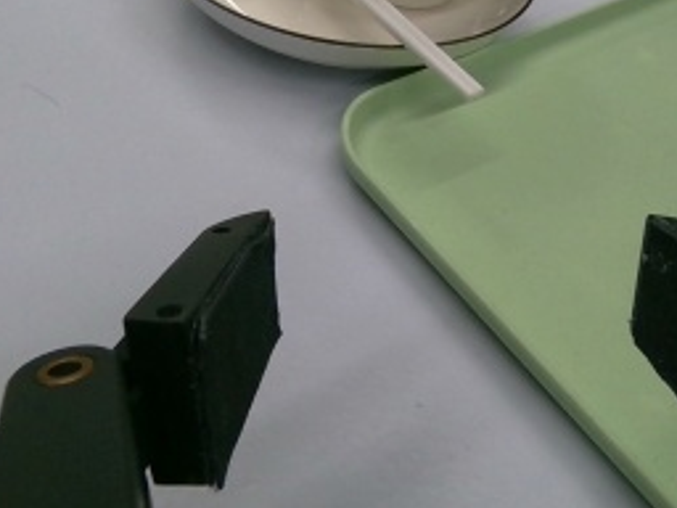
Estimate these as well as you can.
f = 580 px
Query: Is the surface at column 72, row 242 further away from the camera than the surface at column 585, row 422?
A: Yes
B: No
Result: A
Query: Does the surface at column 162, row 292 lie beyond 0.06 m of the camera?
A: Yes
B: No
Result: A
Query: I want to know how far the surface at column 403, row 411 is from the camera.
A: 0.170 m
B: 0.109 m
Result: A
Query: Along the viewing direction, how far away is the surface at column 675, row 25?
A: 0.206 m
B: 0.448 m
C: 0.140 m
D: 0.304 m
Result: D
